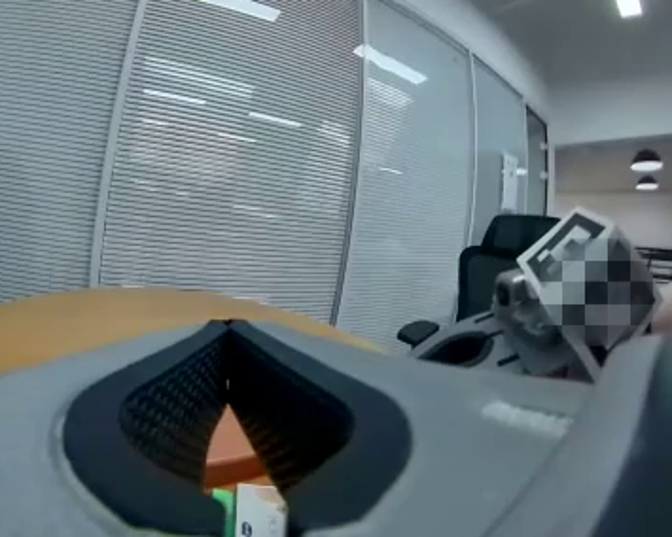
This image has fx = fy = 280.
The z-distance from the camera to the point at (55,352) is 374 mm.
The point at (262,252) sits 1179 mm from the camera.
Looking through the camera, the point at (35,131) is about 522 mm away.
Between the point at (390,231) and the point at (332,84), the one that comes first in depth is the point at (332,84).
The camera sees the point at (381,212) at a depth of 1535 mm.
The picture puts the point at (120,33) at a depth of 586 mm.
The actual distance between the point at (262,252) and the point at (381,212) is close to 687 mm.
